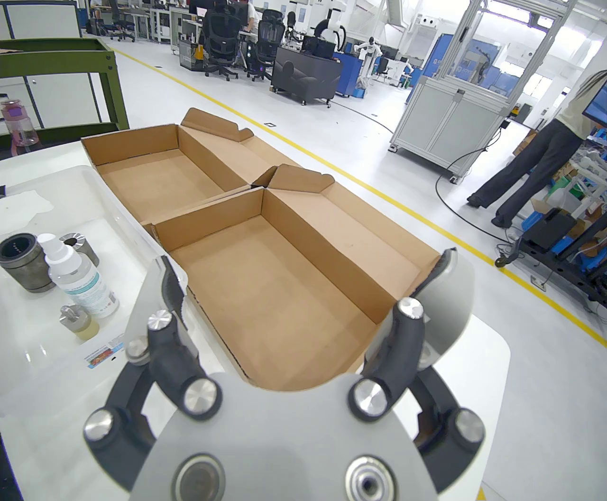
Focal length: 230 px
Looking at the point at <397, 12> and the point at <297, 124>, the camera sits closer to the point at <297, 124>.
The point at <249, 208> appears at a camera distance of 460 millimeters.
The camera's distance to the point at <473, 444> comes out to 59 millimeters.
In this image, the depth of the point at <213, 440> is roughly 50 millimeters.
Measured in 3D, the distance from the point at <183, 370> to the point at <213, 440> is 26 millimeters.
Looking at the point at <183, 370> and the point at <246, 129>, the camera sits closer to the point at <183, 370>.
In the real scene, the point at <249, 208> and the point at <297, 124> are separated by 2714 millimeters, point to point.
